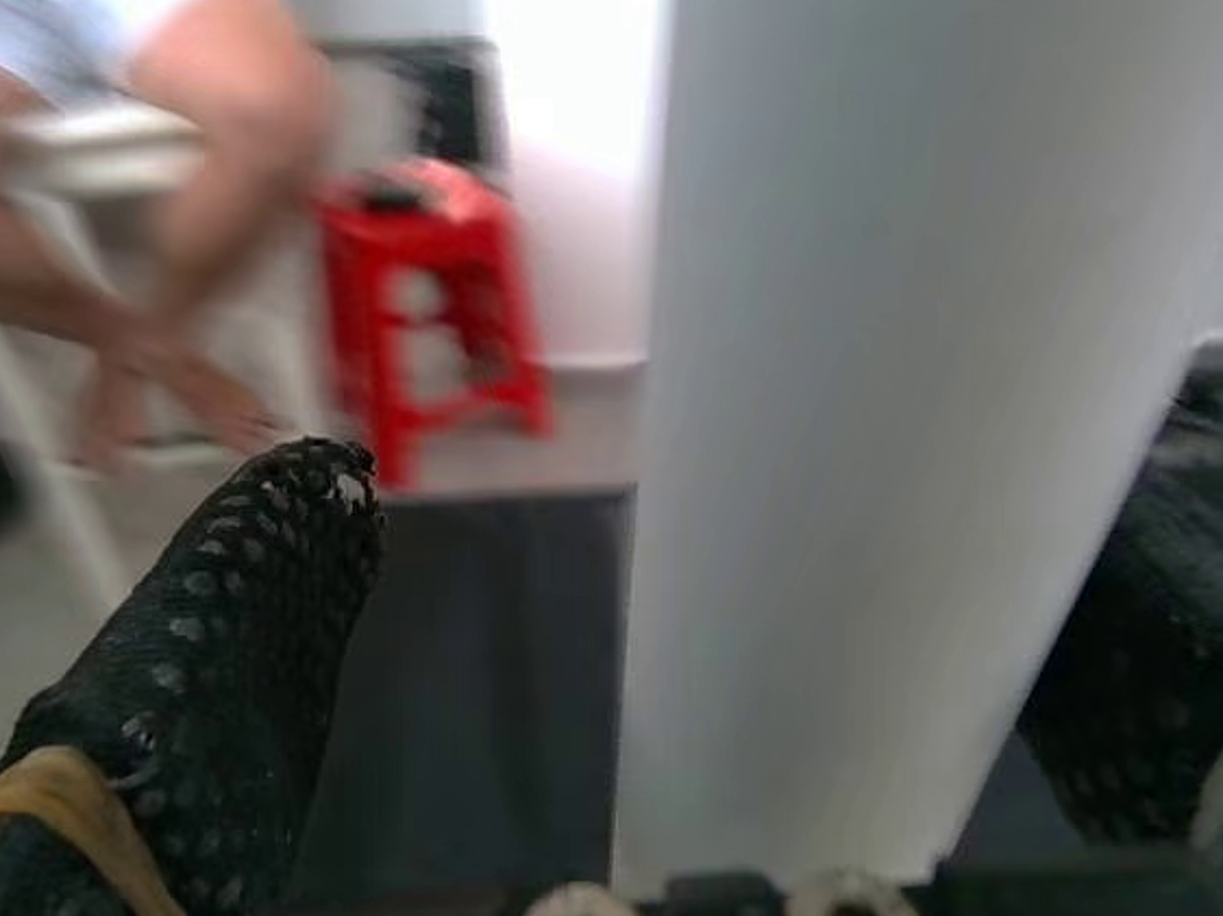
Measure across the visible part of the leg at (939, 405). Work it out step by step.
Physical span: about 3.5 cm
Edge pixels: (647, 383), (1157, 423)
Apparent span = sqrt((1157 - 647)^2 + (423 - 383)^2) = 512 px
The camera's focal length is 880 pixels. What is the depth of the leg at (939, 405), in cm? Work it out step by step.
Depth = focal length * physical span / apparent span = 880 * 3.5 / 512 = 6.0 cm
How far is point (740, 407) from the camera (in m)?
0.060
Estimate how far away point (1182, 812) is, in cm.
6.3
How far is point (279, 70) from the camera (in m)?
0.842
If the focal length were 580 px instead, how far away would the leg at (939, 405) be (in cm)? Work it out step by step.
Depth = focal length * physical span / apparent span = 580 * 3.5 / 512 = 4.0 cm
